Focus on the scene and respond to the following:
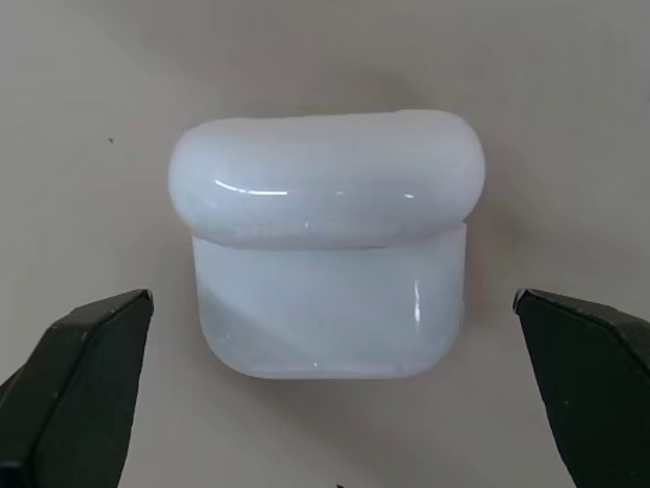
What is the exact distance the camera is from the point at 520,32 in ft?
0.338

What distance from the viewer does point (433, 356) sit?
99 mm

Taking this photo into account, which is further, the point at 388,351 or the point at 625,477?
the point at 388,351

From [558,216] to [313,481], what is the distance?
0.073 m

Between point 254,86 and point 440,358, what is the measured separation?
62mm

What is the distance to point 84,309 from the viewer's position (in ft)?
0.275

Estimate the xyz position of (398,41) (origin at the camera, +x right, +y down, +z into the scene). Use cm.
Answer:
(1.3, -3.7, 10.3)

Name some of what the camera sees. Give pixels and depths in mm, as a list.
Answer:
- white case (324, 243): 89 mm

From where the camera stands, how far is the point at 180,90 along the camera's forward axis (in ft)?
0.350

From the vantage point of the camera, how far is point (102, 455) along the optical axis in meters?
0.072

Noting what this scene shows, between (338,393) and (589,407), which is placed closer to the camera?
(589,407)

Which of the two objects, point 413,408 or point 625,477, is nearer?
point 625,477

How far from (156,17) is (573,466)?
107 mm

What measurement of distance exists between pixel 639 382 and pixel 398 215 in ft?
0.127

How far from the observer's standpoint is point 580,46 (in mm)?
104

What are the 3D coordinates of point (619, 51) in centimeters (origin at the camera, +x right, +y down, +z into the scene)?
(5.3, -3.4, 10.4)

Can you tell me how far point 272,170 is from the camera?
84 millimetres

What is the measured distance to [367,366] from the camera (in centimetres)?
9.9
